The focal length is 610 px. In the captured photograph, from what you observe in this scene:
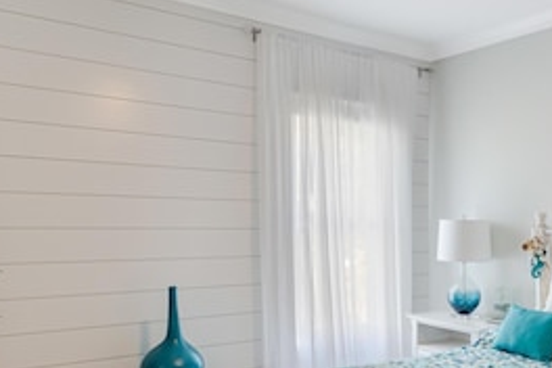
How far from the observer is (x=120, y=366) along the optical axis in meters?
3.50

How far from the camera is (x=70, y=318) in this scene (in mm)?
3405

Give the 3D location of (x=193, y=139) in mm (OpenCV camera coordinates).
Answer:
(-439, -245, 3769)

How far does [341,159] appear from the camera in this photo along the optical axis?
164 inches

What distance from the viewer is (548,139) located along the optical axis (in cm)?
365

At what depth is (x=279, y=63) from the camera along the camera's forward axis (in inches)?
157

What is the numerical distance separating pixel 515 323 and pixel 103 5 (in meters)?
2.72

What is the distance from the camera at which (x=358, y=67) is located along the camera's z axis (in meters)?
4.27

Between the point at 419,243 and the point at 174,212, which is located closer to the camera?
the point at 174,212

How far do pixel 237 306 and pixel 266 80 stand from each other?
54.7 inches

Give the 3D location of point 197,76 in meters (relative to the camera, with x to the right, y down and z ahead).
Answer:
(-0.41, -0.61, 3.81)

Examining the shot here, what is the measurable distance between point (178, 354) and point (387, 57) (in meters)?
2.50

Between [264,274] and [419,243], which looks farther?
[419,243]

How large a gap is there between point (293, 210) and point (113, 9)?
4.78ft

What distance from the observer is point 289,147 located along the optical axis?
397 centimetres

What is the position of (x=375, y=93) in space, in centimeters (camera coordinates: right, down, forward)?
(71, -63, 432)

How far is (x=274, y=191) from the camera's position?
389 cm

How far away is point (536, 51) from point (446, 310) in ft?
6.37

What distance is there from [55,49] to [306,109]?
4.62 feet

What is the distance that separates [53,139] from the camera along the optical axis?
3.44m
